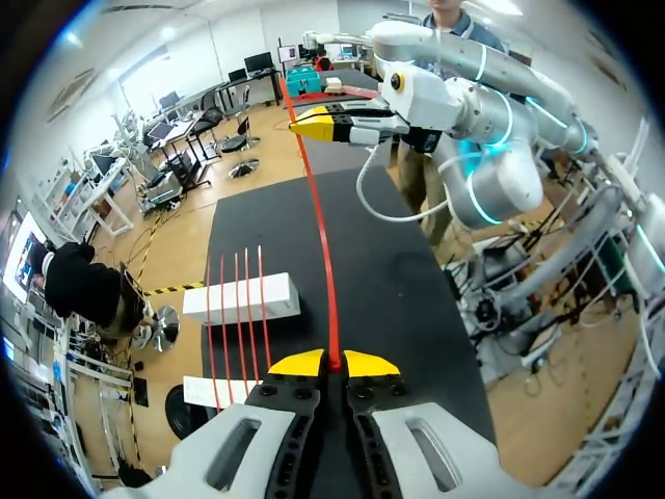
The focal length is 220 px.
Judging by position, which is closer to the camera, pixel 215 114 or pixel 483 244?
pixel 483 244

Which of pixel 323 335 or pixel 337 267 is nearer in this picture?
pixel 323 335

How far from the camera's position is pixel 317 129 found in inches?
8.21

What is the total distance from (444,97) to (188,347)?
175.4cm

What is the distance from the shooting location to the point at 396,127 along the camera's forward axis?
20.5 cm

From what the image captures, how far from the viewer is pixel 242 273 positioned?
59.4 cm

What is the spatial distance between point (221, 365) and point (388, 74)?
0.662 meters

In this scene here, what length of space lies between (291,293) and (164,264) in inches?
74.22

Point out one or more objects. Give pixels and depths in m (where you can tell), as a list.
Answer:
- red tape (323, 229)
- black tabletop (404, 280): 0.559 m

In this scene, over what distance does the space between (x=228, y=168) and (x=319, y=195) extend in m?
2.216

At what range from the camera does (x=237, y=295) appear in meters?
0.438

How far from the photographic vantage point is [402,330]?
1.605 feet

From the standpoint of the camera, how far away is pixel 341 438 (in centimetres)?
35.9

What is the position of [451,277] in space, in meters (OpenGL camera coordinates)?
(0.687, -0.120, -1.202)

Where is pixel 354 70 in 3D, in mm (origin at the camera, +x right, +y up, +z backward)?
(226, 2448, -2101)

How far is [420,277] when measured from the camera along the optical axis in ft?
1.840

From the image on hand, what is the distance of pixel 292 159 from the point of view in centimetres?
226.8

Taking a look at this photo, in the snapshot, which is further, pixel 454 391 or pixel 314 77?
pixel 314 77
